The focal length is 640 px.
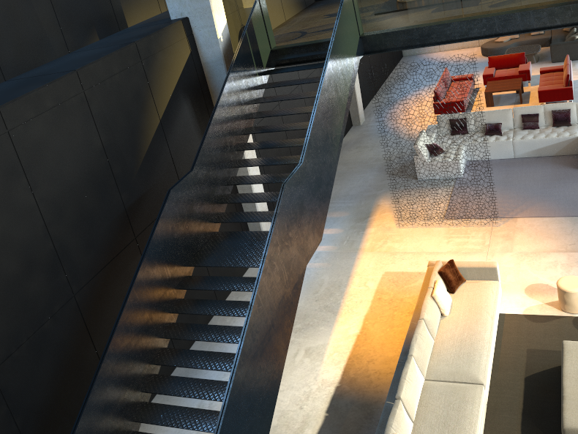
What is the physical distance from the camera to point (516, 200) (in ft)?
40.7

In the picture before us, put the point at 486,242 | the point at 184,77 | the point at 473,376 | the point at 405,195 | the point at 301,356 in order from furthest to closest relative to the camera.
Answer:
the point at 405,195 → the point at 486,242 → the point at 184,77 → the point at 301,356 → the point at 473,376

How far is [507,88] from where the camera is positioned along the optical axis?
1679 cm

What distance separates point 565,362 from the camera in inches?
316

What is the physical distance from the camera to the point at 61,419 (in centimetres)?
817

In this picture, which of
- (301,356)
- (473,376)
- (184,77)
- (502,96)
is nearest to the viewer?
(473,376)

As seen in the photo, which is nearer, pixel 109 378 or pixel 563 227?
pixel 109 378

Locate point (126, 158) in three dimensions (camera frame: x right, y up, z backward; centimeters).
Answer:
(-236, 85, -927)

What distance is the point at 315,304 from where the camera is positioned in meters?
11.0

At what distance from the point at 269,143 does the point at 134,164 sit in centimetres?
224

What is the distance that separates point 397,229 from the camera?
1254cm

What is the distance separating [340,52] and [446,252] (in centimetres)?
403

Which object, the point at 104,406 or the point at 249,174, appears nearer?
the point at 104,406

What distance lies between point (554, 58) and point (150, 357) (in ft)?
52.0

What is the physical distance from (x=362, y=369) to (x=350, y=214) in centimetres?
474

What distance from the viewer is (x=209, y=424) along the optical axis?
7.71 meters

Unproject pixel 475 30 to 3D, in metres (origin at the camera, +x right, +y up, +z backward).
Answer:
(3.04, 3.04, -10.24)

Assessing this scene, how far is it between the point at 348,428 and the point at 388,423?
1.17 m

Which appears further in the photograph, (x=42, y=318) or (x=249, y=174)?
(x=249, y=174)

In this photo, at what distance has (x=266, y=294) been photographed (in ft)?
24.6

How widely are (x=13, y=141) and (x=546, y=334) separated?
24.2 feet

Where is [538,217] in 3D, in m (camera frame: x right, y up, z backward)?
(4.51, 0.00, -11.73)

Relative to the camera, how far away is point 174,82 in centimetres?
1034
